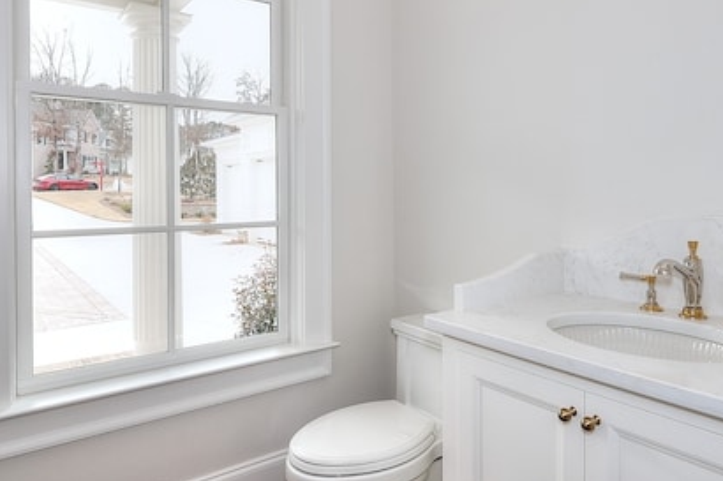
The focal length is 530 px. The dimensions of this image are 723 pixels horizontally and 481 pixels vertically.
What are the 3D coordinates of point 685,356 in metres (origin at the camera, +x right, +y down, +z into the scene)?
(0.78, 0.28, 1.26)

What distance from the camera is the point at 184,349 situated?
6.12ft

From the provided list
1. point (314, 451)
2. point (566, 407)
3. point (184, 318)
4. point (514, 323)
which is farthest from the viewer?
point (184, 318)

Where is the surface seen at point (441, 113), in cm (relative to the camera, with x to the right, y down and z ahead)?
(31, -50, 202)

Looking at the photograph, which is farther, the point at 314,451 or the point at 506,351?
the point at 314,451

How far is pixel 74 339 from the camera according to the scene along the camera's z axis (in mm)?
1690

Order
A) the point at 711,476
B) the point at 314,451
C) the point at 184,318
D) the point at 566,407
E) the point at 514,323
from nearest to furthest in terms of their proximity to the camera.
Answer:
the point at 711,476
the point at 566,407
the point at 514,323
the point at 314,451
the point at 184,318

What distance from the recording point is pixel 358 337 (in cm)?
222

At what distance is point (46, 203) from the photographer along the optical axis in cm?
162

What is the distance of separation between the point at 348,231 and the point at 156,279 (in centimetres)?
73

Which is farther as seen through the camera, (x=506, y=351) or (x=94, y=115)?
(x=94, y=115)

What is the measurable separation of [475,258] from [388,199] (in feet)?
1.69

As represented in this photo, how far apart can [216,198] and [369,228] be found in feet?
2.11

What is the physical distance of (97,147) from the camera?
5.58 ft

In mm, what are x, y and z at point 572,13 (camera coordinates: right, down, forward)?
(643, -694, 1536)

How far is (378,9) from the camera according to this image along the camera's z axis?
218 centimetres

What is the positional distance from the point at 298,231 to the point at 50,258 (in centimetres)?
80

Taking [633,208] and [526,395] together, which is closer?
[526,395]

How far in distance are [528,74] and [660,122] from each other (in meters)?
0.47

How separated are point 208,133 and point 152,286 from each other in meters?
0.55

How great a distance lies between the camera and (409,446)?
60.7 inches

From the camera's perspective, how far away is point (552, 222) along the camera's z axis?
5.42ft

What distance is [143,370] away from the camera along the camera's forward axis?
1.80 m
